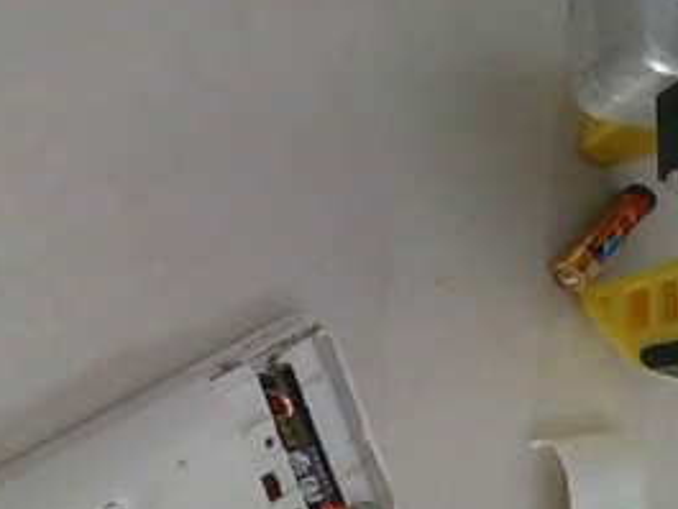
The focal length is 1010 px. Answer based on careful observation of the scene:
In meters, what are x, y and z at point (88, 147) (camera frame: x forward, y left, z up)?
(0.197, 0.050, 0.021)

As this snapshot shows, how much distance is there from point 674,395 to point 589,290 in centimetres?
5.2

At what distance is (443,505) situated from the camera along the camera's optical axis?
0.241 m

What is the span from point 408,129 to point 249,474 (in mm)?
99

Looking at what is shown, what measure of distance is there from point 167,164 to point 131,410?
5.2 centimetres

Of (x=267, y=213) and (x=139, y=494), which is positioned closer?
(x=139, y=494)

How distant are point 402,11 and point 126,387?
0.389 ft

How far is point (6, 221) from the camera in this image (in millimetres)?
185

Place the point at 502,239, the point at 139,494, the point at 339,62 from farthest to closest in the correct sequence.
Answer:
the point at 502,239, the point at 339,62, the point at 139,494

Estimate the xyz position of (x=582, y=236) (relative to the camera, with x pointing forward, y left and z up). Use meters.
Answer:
(0.279, -0.066, 0.005)

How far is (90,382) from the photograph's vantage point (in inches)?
7.54

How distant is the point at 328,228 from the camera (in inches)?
9.08

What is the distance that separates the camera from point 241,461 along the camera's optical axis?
0.190 meters

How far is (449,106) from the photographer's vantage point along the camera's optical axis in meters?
0.258

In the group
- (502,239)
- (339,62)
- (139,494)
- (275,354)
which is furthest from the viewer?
(502,239)

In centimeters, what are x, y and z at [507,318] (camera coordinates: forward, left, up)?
(26.2, -4.3, -1.7)

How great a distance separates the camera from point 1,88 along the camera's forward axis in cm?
18.8

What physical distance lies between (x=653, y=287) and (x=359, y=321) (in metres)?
0.075

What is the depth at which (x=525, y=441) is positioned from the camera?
0.261m

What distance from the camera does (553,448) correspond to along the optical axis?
0.265 m

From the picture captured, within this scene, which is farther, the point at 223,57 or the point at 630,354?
the point at 630,354

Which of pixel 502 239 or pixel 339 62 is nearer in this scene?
pixel 339 62

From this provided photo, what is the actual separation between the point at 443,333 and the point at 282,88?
0.071 meters
